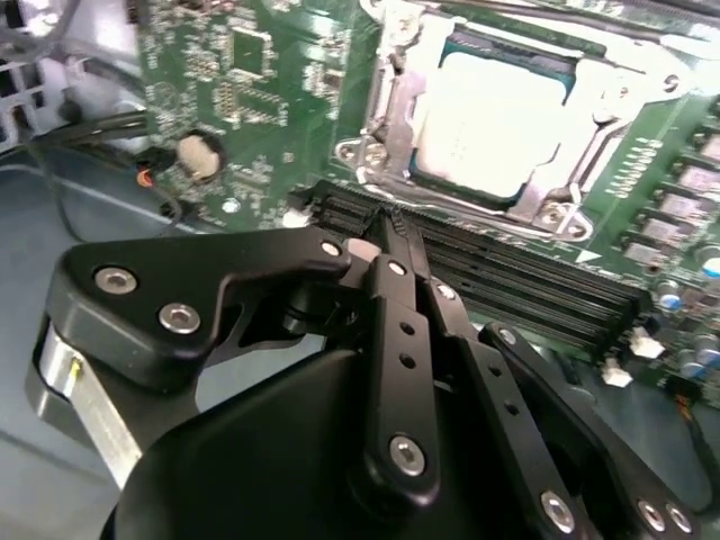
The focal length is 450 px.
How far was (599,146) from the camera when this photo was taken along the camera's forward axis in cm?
14.5

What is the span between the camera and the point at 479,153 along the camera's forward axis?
156mm

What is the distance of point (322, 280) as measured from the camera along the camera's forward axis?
0.110 metres

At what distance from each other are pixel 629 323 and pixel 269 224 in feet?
0.532

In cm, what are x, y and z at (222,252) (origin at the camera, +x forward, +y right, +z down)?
(9.4, -2.9, -0.3)

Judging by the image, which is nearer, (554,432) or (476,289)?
(554,432)

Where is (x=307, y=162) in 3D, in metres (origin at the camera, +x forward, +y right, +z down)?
(0.190, -0.022, -0.044)

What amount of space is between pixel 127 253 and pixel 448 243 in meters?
0.135

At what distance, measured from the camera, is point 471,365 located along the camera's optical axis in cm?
9.6

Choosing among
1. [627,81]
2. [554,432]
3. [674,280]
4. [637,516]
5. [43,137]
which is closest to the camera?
[637,516]

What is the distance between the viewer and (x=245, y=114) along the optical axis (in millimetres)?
186

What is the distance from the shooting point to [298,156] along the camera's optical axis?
0.190 m

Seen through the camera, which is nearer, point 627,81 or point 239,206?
point 627,81

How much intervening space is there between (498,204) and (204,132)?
0.426ft

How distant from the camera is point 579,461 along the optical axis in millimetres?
95

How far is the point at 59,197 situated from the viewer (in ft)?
0.722

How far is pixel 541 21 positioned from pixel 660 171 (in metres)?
0.064

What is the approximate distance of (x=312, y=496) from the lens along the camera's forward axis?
0.061m

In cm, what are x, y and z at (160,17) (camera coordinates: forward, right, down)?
(17.3, -7.8, -9.8)

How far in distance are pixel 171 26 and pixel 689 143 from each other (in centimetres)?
19.0

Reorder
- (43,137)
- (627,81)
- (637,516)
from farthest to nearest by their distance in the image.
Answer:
(43,137) > (627,81) > (637,516)

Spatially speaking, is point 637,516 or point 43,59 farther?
point 43,59

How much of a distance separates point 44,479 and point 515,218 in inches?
7.17
